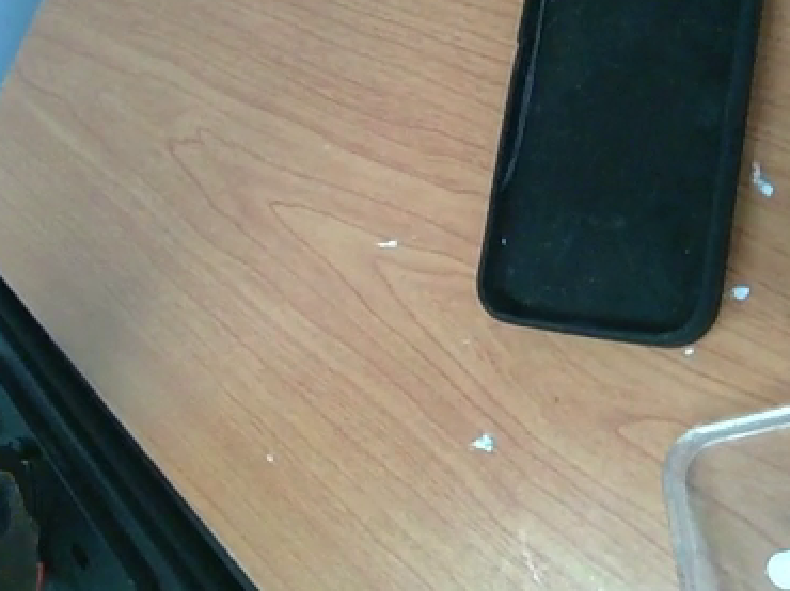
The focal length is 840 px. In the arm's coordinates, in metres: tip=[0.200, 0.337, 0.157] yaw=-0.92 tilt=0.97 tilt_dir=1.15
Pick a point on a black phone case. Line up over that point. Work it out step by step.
Black phone case: pixel (630, 82)
Spot straight below the gripper: (778, 516)
Offset right in the picture ≈ -0.025 m
Offset up in the picture ≈ 0.129 m
Picture right, in the arm's axes = (cos(yaw), sin(yaw)) = (cos(-0.92), sin(-0.92)) = (0.606, -0.796)
Picture up, in the arm's axes = (-sin(yaw), cos(yaw)) = (0.796, 0.606)
Move = offset right × picture right + offset up × picture up = -0.025 × (0.606, -0.796) + 0.129 × (0.796, 0.606) = (0.088, 0.098) m
Target = tip + move = (0.200, 0.337) + (0.088, 0.098) = (0.288, 0.435) m
Length of the move = √(0.088² + 0.098²) = 0.132 m
Lined up already (within 0.02 m)? 0.132 ≥ 0.02, so no
